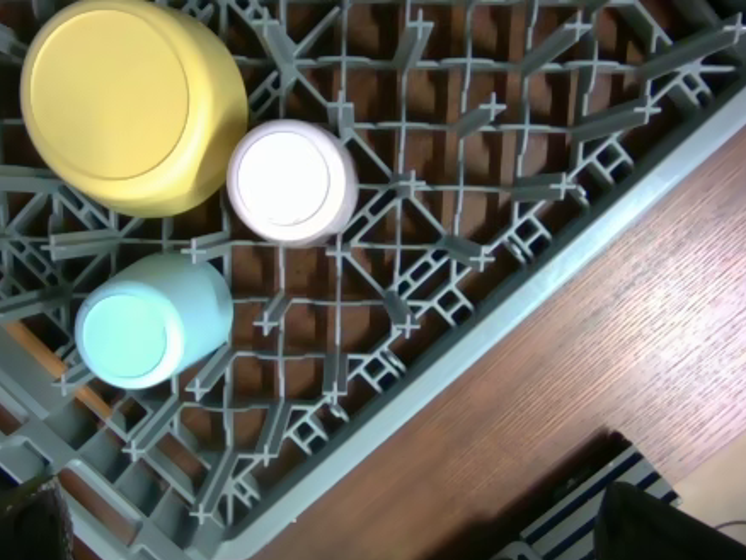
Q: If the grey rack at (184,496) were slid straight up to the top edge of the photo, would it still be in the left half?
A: yes
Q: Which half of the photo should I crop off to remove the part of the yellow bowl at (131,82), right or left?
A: left
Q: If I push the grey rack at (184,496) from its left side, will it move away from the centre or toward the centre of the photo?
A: toward the centre
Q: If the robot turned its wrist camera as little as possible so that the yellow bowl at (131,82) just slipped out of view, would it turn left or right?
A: right
